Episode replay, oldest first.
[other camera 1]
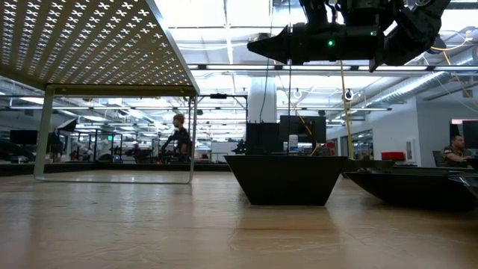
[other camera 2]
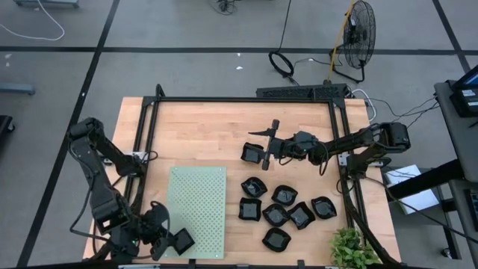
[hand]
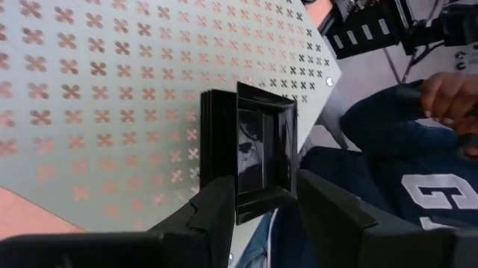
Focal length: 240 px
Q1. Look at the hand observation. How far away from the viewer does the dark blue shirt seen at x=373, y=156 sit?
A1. 532 millimetres

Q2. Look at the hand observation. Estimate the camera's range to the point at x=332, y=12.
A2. 471 millimetres

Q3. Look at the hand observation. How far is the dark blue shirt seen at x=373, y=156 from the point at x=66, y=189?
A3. 565 millimetres

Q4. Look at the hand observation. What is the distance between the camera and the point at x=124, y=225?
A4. 119 millimetres

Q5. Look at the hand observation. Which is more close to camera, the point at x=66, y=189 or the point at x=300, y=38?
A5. the point at x=66, y=189

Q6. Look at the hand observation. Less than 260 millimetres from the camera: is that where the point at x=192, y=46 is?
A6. yes

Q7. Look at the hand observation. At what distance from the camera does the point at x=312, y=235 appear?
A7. 87 millimetres

